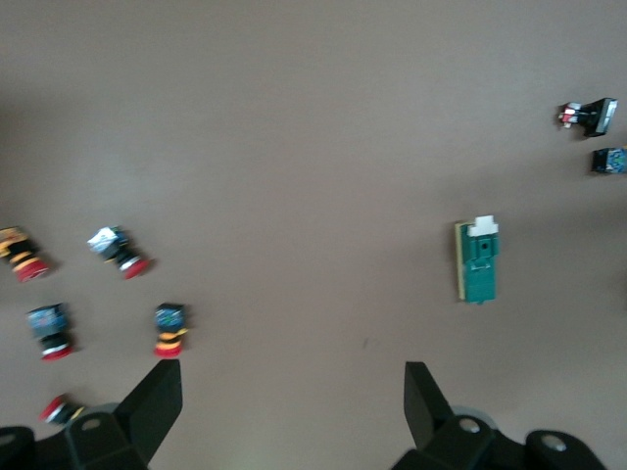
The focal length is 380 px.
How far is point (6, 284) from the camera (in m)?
0.56
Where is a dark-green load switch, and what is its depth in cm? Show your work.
Pixel: (477, 237)
Opposite edges: (457, 259), (495, 259)
Size in the image = 495 - 457 = 38 px
Real size ~ 5.3 cm
Distance = focal length * real size / size in the image = 380 * 5.3 / 38 = 53.0 cm
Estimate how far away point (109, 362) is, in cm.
59.2
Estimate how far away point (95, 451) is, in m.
0.10
